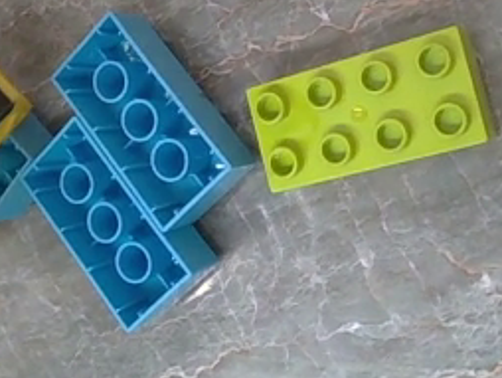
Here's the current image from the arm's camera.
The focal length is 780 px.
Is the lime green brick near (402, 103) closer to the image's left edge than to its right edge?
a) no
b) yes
a
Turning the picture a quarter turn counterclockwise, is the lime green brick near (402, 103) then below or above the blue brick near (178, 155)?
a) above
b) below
a
